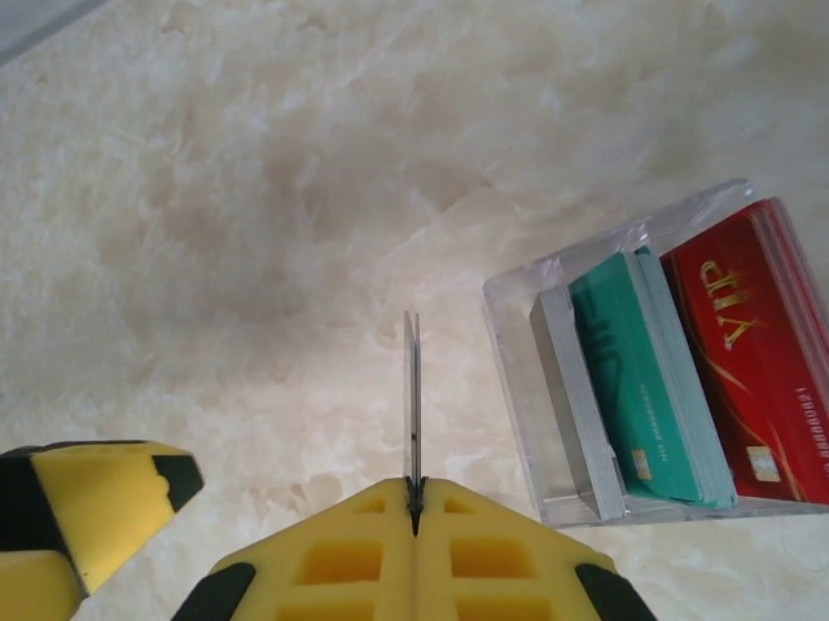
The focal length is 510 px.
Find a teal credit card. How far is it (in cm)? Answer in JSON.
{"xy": [631, 388], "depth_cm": 18.4}
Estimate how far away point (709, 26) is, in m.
0.226
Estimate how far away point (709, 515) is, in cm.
20.8
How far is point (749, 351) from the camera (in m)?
0.158
